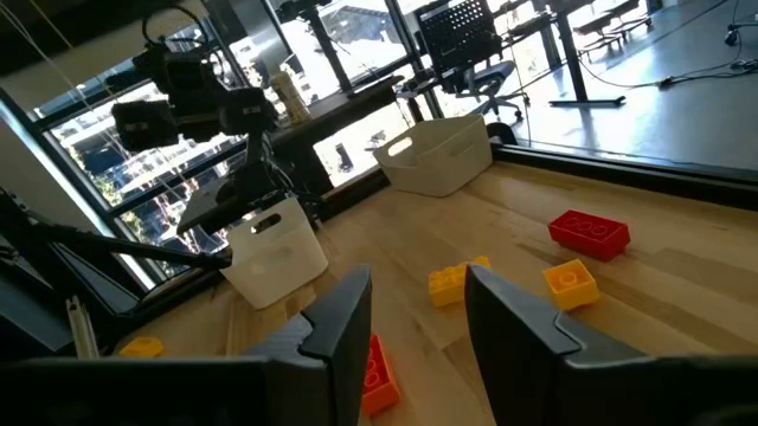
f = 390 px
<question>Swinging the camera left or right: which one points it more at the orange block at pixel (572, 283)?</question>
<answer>right</answer>
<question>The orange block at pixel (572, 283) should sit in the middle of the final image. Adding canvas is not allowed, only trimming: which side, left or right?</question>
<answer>left</answer>
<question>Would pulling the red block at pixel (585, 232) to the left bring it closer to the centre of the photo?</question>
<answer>yes</answer>
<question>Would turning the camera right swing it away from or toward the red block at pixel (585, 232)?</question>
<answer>toward</answer>
